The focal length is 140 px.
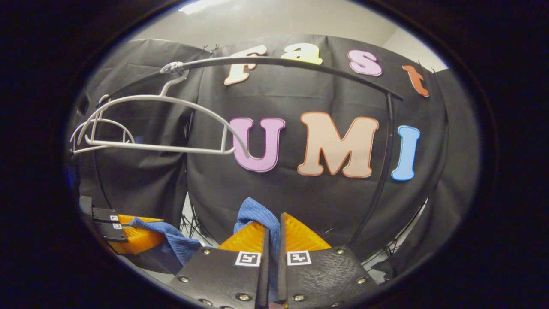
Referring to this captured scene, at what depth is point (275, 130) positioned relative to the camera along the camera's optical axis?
59.5 centimetres

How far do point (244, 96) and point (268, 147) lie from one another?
0.347 metres

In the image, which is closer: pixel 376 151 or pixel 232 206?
pixel 376 151

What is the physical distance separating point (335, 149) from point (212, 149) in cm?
65.6

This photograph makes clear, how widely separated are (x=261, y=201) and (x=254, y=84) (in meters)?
0.703

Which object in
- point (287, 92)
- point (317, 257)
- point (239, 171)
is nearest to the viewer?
point (317, 257)

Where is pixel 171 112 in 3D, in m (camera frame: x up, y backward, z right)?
(0.323, -0.632, -0.650)

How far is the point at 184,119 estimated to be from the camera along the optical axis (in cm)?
72.3

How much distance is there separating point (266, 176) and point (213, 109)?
0.553m

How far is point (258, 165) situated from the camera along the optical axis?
0.644 meters

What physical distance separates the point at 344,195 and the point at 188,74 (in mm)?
1304

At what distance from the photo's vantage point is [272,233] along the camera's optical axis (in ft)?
0.330

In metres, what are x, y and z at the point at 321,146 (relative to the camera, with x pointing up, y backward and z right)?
(0.056, -0.545, 0.192)

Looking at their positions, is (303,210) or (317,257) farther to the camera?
(303,210)

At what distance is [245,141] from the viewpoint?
0.653 meters

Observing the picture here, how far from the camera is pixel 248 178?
0.671m

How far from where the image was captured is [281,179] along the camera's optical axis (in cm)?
62.4

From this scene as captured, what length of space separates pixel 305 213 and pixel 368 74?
86.8 cm

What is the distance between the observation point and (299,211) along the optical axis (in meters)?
0.622

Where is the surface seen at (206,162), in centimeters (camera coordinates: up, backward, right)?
(-3.0, -75.2, -41.2)

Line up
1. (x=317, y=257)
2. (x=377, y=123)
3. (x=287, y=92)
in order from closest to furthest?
1. (x=317, y=257)
2. (x=377, y=123)
3. (x=287, y=92)

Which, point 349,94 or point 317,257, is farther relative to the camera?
point 349,94

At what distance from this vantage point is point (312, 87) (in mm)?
543
